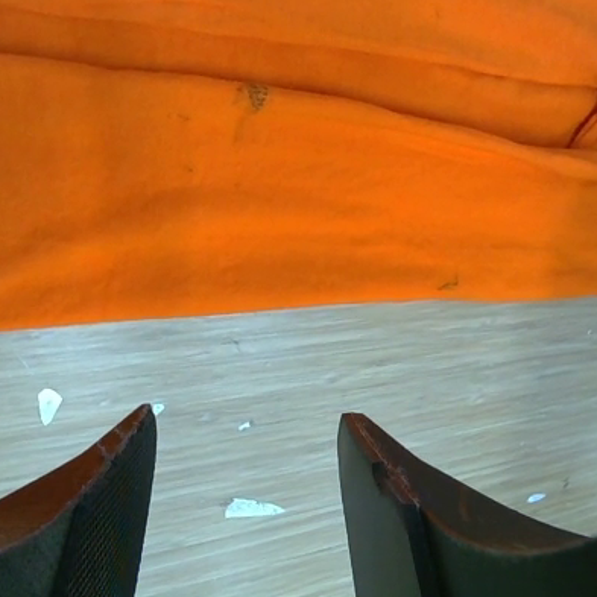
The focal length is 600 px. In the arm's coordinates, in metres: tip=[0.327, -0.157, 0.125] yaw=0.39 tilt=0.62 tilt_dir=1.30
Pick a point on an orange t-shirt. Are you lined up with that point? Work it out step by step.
Orange t-shirt: at (14, 151)
Going straight down, the gripper lands at: (144, 290)
Offset right in the image: about -0.042 m
Offset up in the image: about 0.056 m
Image right, in the arm's axes = (cos(yaw), sin(yaw)) = (cos(0.39), sin(0.39)) = (0.925, 0.380)
Image up, in the arm's axes = (-sin(yaw), cos(yaw)) = (-0.380, 0.925)
Move = offset right * image right + offset up * image up = -0.042 * (0.925, 0.380) + 0.056 * (-0.380, 0.925) = (-0.060, 0.036) m
Goal = tip + move = (0.327, -0.157) + (-0.060, 0.036) = (0.267, -0.121) m
Length of the move = sqrt((-0.060)^2 + 0.036^2) = 0.070 m
Lined up (within 0.02 m)? 0.070 >= 0.02, so no
